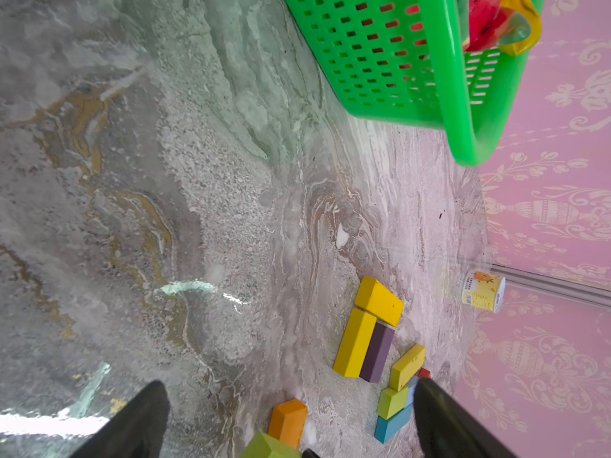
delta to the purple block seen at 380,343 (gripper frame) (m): 0.10 right, 0.15 down and 0.16 forward
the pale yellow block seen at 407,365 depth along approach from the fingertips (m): 0.21
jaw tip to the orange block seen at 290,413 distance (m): 0.14
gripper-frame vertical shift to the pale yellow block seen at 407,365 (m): 0.24 down
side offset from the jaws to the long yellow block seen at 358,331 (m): 0.07 right
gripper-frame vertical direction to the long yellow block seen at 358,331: down
